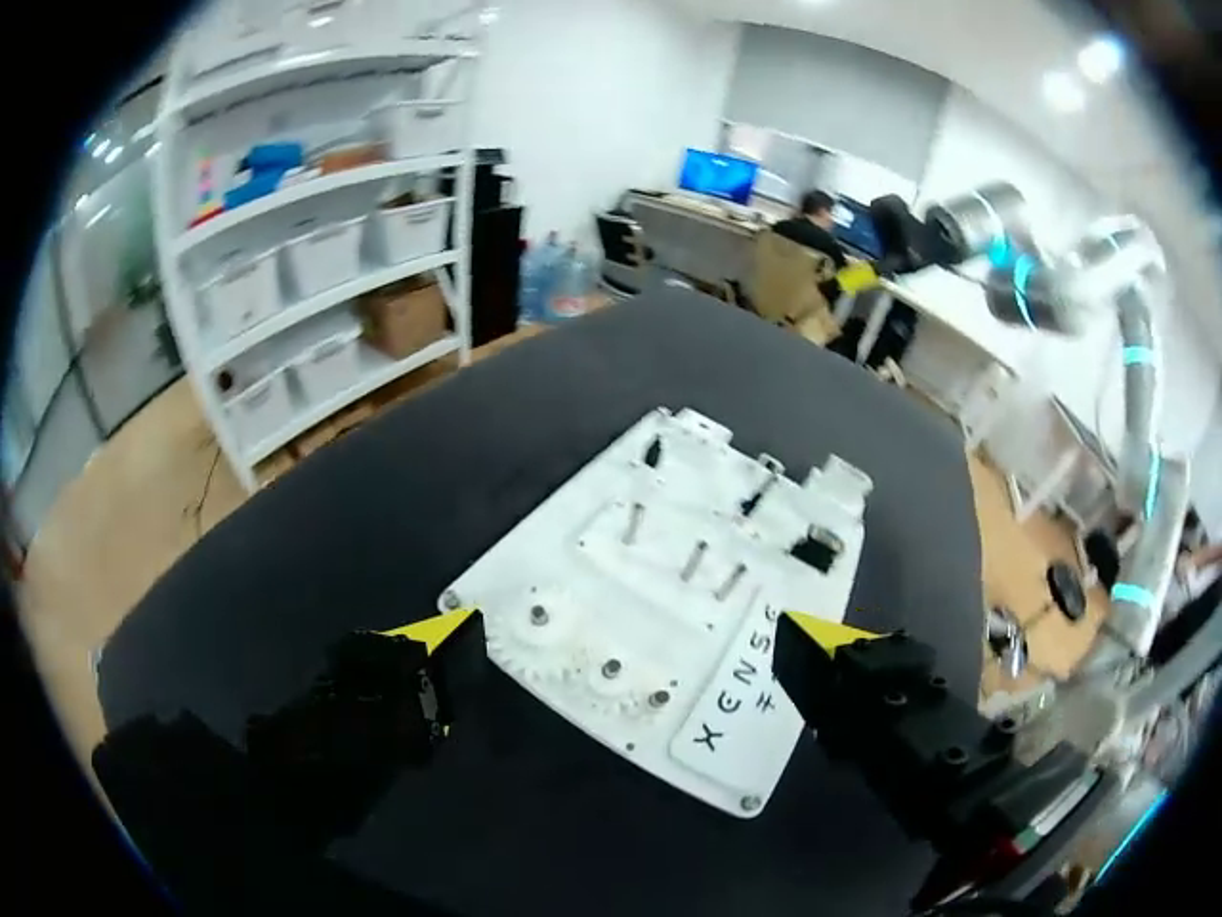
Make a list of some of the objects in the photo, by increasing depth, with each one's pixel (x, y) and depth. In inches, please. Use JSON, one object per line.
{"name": "white gear", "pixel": [535, 639], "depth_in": 8.0}
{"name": "white plastic board", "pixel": [642, 600], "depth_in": 10.5}
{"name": "white storage bin", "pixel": [327, 256], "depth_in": 34.7}
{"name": "white storage bin", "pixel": [407, 232], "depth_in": 42.6}
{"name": "white storage bin", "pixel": [331, 365], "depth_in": 43.0}
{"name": "brown cardboard box", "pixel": [401, 319], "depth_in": 51.0}
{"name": "white metal shelf", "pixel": [380, 369], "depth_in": 51.2}
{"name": "computer monitor", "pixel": [705, 172], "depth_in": 97.5}

